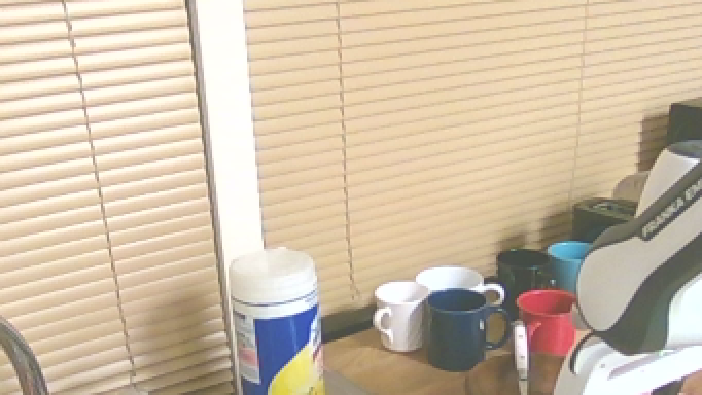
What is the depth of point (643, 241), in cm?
58.2
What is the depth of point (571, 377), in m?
0.755
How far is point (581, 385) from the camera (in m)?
0.746
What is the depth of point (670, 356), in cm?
78.6
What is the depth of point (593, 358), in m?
0.734
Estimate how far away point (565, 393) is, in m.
0.765
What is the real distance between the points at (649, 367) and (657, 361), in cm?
1.0
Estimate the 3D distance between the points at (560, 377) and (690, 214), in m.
0.262
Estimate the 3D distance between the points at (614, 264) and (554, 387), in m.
0.202
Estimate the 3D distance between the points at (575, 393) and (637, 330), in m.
0.168
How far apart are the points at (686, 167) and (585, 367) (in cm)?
19.3
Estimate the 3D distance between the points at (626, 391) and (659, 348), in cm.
18.2
